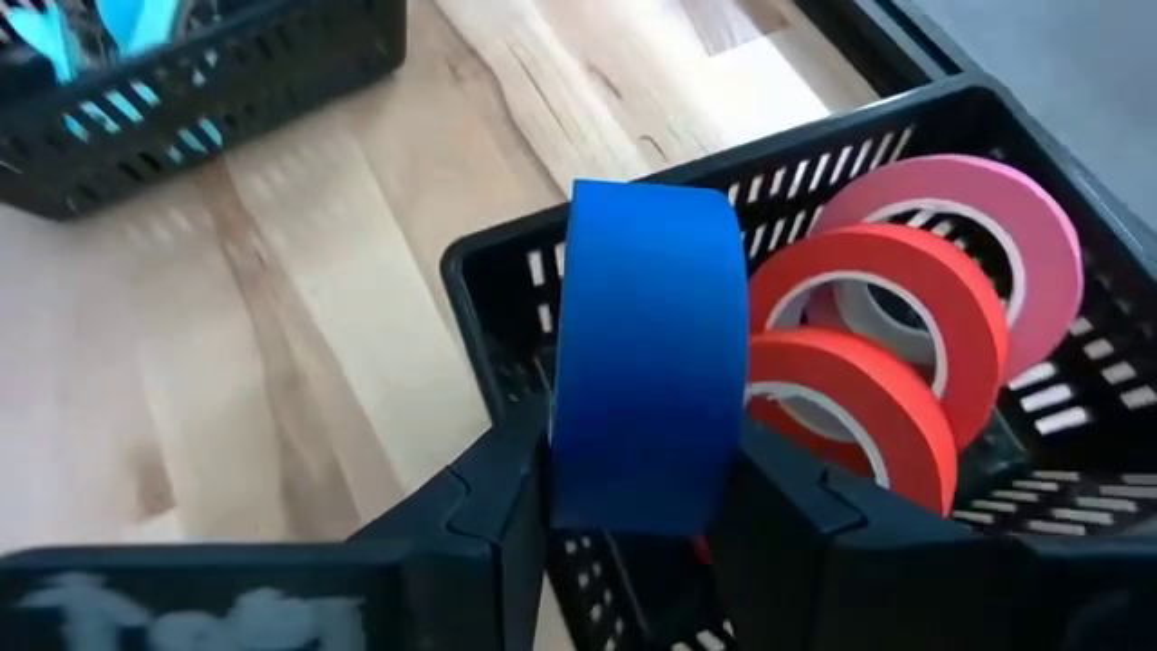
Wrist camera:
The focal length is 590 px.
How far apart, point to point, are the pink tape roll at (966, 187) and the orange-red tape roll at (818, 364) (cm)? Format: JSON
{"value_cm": 5.9}
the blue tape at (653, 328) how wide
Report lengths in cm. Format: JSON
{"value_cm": 2.5}
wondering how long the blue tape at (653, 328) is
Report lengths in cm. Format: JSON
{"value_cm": 5.3}
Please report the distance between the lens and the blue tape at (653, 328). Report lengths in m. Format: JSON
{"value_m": 0.079}
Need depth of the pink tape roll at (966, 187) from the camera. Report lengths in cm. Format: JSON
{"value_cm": 13.5}
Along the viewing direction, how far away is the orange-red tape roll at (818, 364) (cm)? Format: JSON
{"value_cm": 12.1}
